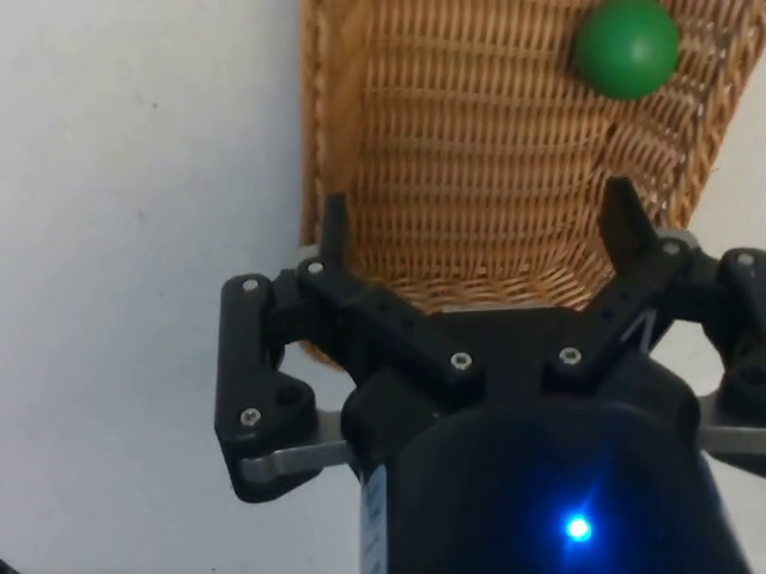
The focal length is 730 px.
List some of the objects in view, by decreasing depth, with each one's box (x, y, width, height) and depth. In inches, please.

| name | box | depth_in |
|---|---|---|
| brown wicker basket | [300, 0, 466, 312] | 15.0 |
| green ball | [574, 0, 106, 99] | 12.6 |

